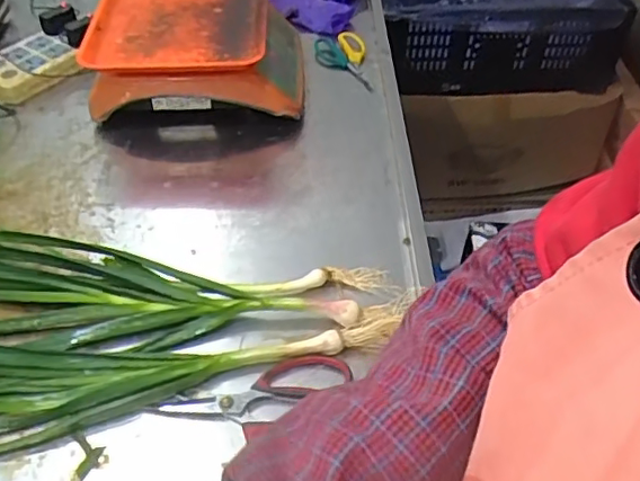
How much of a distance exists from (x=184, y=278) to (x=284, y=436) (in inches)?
14.92

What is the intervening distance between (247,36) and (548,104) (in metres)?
0.980

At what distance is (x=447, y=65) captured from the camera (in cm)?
143.7

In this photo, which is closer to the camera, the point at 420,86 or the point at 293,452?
the point at 293,452

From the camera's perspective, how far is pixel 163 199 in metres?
0.801

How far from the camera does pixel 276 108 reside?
2.829ft

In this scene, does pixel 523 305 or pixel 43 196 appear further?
pixel 43 196

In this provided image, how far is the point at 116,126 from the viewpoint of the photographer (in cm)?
87.5

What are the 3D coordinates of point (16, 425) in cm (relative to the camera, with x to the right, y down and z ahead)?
(-27.3, 16.5, 58.6)

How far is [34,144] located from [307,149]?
0.370m

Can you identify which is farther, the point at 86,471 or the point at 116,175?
the point at 116,175

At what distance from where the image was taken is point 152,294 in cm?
65.9

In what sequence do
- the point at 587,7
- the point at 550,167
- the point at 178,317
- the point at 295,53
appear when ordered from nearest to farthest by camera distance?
the point at 178,317
the point at 295,53
the point at 587,7
the point at 550,167

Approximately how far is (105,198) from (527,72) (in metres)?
1.078

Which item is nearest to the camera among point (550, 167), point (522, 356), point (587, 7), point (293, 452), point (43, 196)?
point (522, 356)

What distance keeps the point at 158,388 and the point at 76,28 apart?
2.050 feet

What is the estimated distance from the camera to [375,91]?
939 mm

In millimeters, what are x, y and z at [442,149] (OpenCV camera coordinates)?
(309, -231, 1572)

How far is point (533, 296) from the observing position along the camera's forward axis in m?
0.272

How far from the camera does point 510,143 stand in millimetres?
1638

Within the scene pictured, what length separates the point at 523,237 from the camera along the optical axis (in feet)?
1.199

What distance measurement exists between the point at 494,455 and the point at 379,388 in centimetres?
6.6

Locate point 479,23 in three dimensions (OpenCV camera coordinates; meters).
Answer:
(0.359, -0.490, 1.385)
